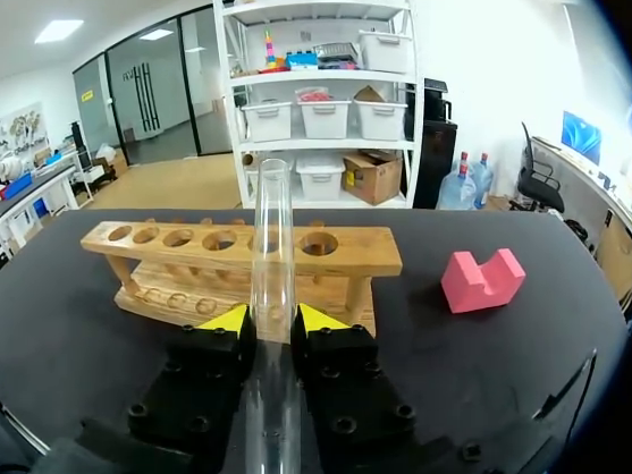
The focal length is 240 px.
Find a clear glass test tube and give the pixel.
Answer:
[271, 239]

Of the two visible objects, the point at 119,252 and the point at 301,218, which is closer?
the point at 119,252

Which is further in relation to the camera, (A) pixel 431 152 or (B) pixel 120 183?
(B) pixel 120 183

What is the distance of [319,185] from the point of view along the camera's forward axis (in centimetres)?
147.3

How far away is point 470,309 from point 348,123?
1532mm

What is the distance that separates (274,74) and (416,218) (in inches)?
46.80

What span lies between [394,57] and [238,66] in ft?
3.51

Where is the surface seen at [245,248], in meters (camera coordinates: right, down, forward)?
(-0.039, 0.007, 0.129)

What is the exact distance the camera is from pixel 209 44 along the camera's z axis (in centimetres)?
202.8

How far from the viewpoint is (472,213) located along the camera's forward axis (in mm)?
326

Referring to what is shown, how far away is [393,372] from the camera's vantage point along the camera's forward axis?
0.15 m

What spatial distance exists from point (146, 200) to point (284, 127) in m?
1.73

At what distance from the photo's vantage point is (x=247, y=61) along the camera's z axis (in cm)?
135.9

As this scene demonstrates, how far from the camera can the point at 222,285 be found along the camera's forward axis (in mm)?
199

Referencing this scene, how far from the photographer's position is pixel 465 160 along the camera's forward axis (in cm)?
152.0

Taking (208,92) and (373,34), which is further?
(208,92)

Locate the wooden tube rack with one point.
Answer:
(328,253)

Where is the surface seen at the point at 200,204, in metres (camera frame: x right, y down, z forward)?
(-0.987, -0.271, 1.878)

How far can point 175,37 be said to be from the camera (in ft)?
6.17

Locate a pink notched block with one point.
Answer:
(483, 278)
